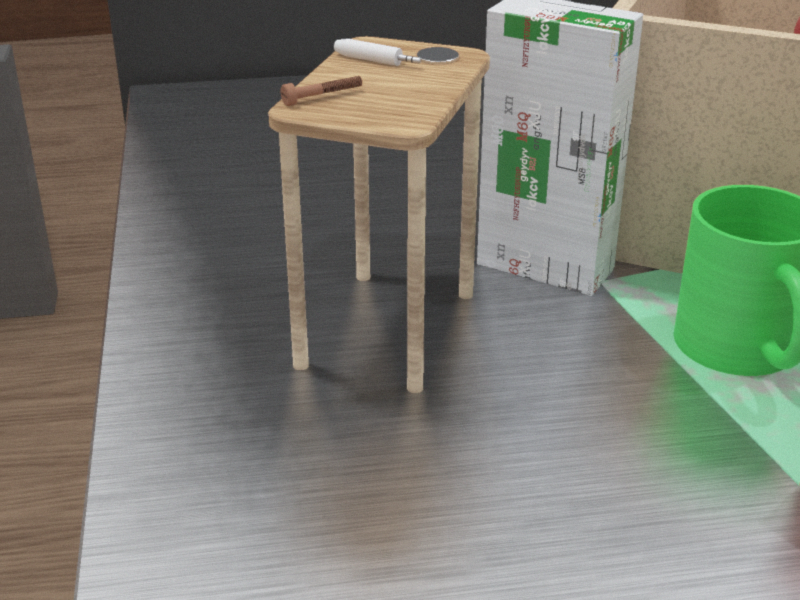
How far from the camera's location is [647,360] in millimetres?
686

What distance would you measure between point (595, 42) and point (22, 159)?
1.788 metres

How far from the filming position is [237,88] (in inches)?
41.80

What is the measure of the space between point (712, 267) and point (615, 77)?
12.5 cm

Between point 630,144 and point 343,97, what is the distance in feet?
0.733

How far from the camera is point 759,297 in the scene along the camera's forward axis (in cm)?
64.2

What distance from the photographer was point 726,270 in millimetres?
641

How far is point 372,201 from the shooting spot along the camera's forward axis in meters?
0.865

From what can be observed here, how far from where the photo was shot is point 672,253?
766 mm

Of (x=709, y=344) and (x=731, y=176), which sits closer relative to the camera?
(x=709, y=344)

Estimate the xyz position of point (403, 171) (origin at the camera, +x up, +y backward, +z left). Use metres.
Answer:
(0.103, -0.910, -0.003)

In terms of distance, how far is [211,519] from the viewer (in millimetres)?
568

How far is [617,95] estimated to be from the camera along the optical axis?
680 millimetres

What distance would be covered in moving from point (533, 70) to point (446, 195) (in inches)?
7.73

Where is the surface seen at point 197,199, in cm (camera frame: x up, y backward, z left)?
(7.7, -86.8, 15.5)

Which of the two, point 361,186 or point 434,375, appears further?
point 361,186
